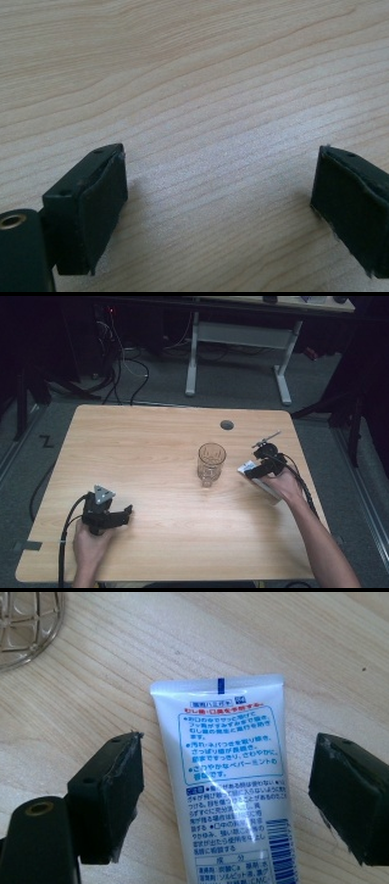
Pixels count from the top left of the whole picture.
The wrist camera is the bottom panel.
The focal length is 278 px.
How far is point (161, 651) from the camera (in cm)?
13.8
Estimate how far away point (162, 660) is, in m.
0.138
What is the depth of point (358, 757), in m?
0.078
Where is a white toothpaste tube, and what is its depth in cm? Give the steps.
Location: (227, 749)
Edge pixels: (173, 792), (288, 783)
Size in the image = sqrt((288 - 173)^2 + (792 - 783)^2) = 115 px
Physical size ≈ 4.6 cm
Depth = focal length * physical size / size in the image = 278 * 4.6 / 115 = 11.1 cm
